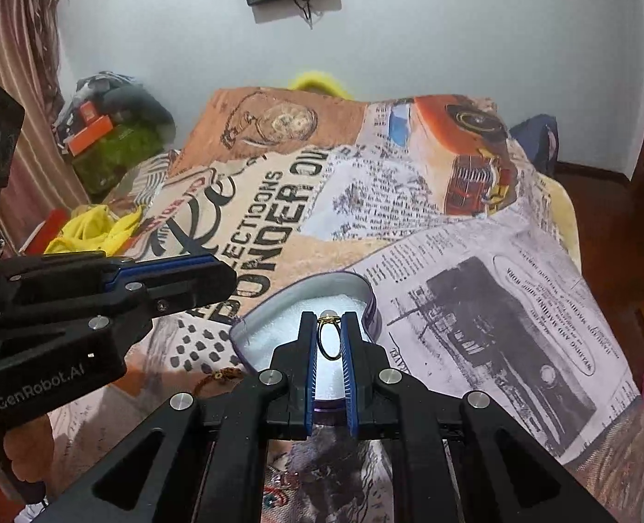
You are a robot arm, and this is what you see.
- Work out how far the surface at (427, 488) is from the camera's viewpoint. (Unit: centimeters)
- 4.1 cm
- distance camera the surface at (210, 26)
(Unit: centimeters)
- 98.9 cm
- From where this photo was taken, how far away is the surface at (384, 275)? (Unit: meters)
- 0.231 m
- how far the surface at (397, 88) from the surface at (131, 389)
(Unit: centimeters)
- 142.5 cm
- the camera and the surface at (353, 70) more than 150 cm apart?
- nope
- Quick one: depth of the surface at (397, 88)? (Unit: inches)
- 44.8 in
